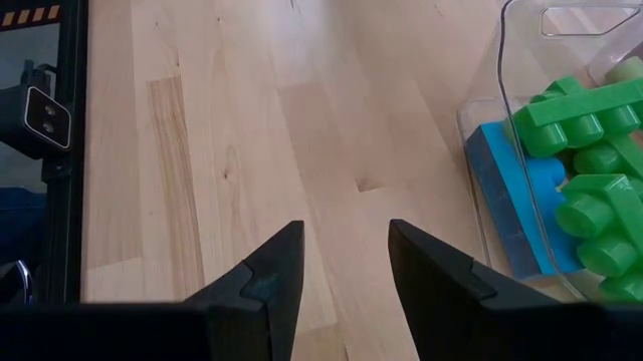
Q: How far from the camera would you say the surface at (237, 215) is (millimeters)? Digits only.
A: 280
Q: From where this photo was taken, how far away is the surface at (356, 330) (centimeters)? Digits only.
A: 24.4
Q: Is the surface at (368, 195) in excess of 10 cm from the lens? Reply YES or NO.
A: YES
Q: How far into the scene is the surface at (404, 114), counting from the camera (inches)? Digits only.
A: 12.7
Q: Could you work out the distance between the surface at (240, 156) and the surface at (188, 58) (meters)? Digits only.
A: 0.139
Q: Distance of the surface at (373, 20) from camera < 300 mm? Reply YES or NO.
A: NO
